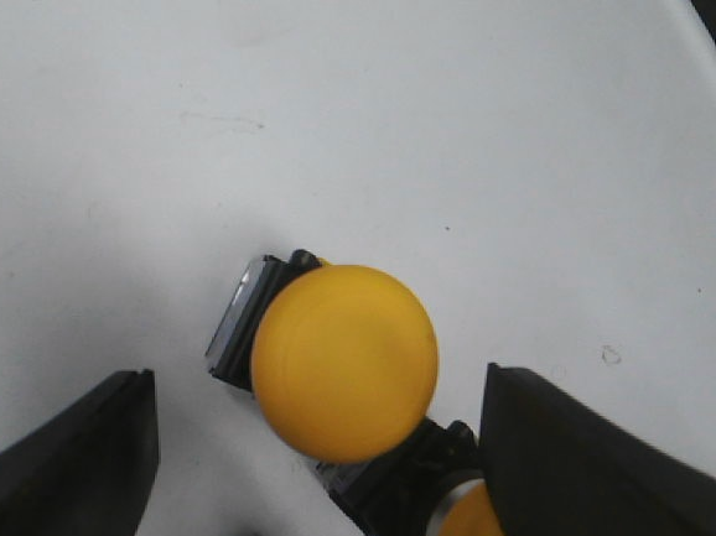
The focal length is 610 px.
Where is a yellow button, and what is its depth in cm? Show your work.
Position in the image: (346, 347)
Edge pixels: (344, 265), (344, 462)
Size in the image = 462 - 265 = 197 px
True size: about 3.9 cm
Depth = focal length * true size / size in the image = 610 * 3.9 / 197 = 12.1 cm
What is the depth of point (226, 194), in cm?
18.5
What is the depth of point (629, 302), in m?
0.23
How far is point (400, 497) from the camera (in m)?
0.15
